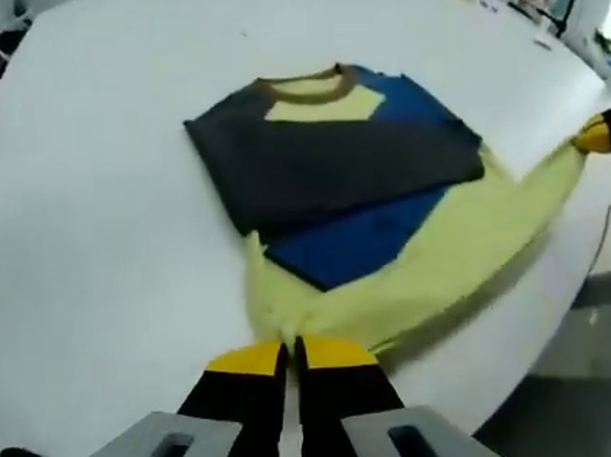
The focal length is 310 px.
Question: How do the surface at x=38, y=112 and the big round white table at x=90, y=211 compare, which is closer to the camera?
Answer: big round white table at x=90, y=211

Question: quick q: the surface at x=520, y=56 under 60 in from the cam? Yes or no?
Answer: Yes.

Question: What's the z-distance of the surface at x=331, y=258 from the camera? Use inches. A rough figure will do.
Answer: 10

Question: Which of the surface at x=251, y=85 and the surface at x=532, y=264 is at the greater distance from the camera?
Answer: surface at x=251, y=85

